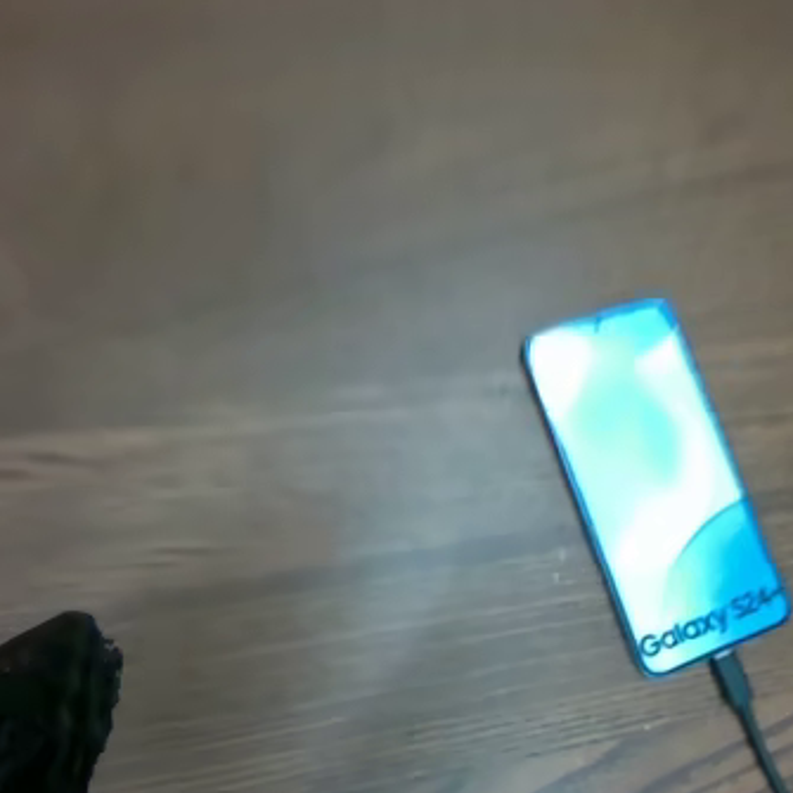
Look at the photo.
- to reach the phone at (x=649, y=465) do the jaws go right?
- yes
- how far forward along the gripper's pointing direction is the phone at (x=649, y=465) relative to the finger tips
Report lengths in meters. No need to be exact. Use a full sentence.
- The approach depth from the fingertips to the phone at (x=649, y=465) is about 0.22 meters.
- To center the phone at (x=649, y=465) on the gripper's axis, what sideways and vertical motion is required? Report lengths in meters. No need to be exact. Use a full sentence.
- The sideways and vertical offset from the gripper's axis to the phone at (x=649, y=465) is 0.07 meters to the right and 0.11 meters down.
